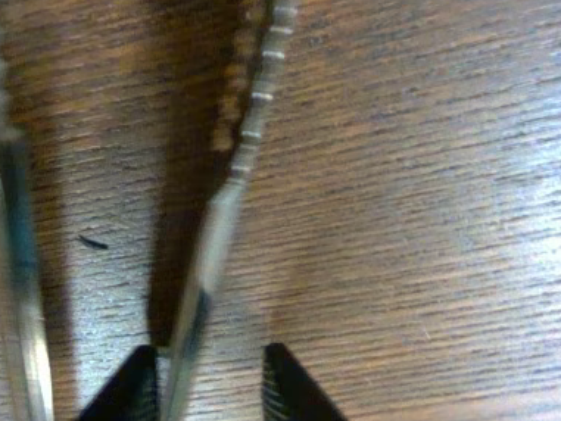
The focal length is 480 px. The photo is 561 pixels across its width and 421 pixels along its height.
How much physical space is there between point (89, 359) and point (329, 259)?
56 millimetres

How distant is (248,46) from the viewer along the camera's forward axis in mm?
70

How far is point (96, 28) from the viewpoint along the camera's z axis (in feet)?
0.220

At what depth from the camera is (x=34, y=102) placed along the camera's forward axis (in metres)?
0.071

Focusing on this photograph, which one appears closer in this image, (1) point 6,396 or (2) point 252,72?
(2) point 252,72

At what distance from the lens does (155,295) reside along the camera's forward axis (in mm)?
92

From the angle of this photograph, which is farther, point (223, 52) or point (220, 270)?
point (220, 270)

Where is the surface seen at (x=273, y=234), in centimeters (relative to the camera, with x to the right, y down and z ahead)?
(-0.2, 0.4, 8.7)

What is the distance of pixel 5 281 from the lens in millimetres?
87

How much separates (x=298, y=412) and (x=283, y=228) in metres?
0.032

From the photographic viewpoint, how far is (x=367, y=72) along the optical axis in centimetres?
7.4

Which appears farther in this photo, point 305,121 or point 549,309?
point 549,309

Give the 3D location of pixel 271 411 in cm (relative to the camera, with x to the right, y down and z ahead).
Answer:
(-0.2, 3.4, 8.3)

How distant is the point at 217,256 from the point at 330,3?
0.154ft

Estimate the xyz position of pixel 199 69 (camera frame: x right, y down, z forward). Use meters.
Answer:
(-0.012, -0.021, 0.071)

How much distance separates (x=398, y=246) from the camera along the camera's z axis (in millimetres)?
90

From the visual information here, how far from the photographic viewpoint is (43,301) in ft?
0.297

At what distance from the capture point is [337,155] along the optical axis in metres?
0.080

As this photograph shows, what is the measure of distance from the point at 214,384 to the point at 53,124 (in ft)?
0.215
